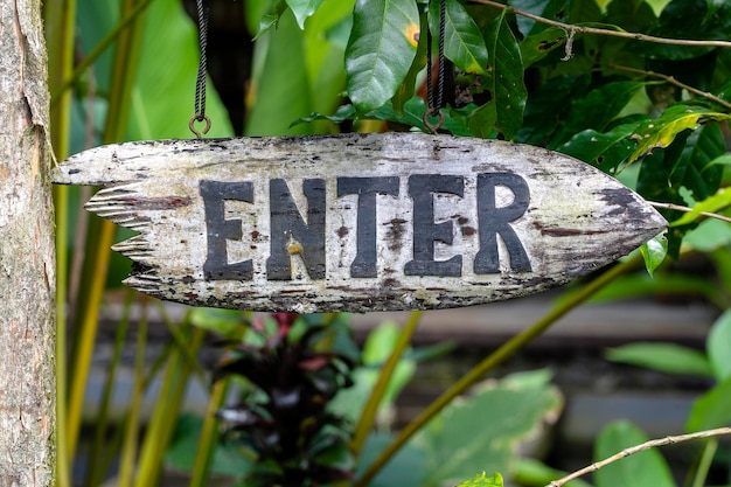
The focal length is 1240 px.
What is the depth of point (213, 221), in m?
0.959
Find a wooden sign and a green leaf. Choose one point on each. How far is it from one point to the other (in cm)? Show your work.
Wooden sign: at (357, 217), depth ~ 95.6 cm
Green leaf: at (494, 433), depth ~ 160.9 cm
Offset in the image plane ~ 31.8 cm
Depth offset = 160.9 - 95.6 = 65.3 cm
Total distance = sqrt(offset in the image plane**2 + depth offset**2) = sqrt(31.8**2 + 65.3**2) = 72.6 cm
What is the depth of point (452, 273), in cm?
95.6
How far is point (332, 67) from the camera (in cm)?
148.3
